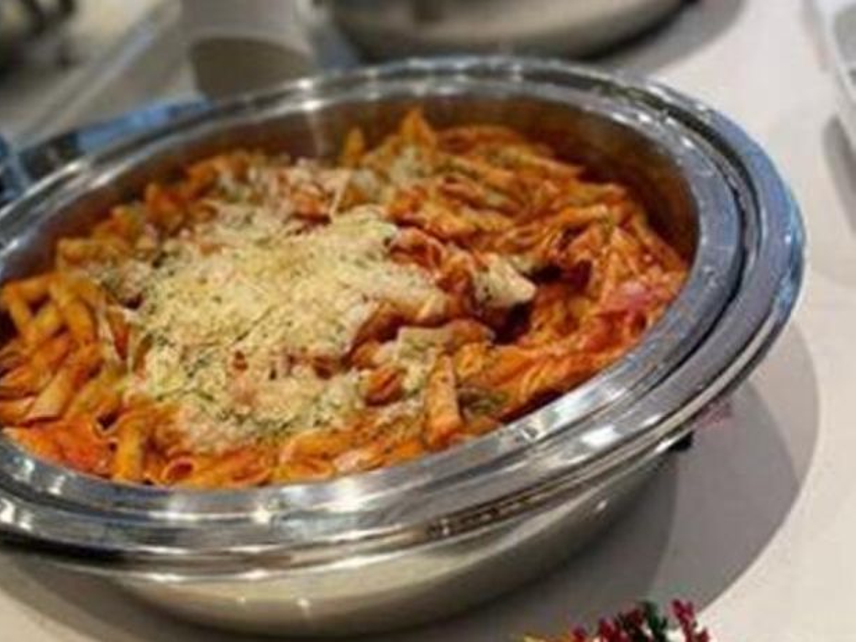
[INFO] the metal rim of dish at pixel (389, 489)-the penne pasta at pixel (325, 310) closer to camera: metal rim of dish
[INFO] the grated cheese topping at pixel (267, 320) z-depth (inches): 44.0
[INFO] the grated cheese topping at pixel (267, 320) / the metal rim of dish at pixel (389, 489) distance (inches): 7.1
